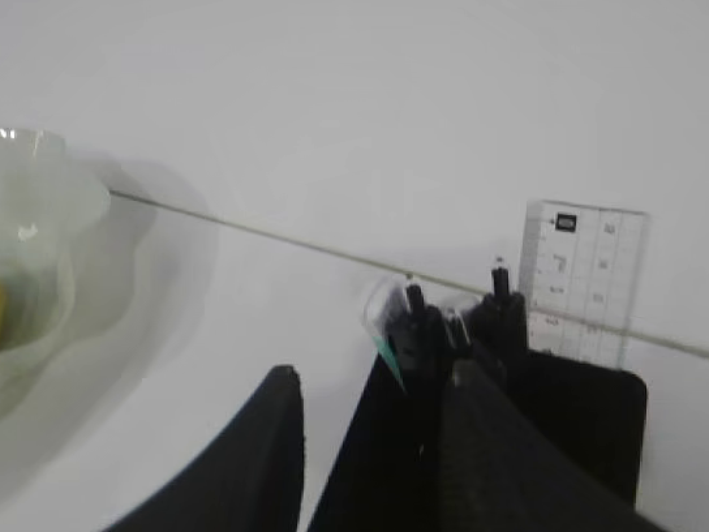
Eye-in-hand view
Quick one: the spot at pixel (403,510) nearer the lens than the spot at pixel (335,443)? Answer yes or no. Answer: Yes.
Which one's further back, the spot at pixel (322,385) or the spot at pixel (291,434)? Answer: The spot at pixel (322,385).
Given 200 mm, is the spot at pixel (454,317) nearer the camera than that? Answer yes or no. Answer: Yes.
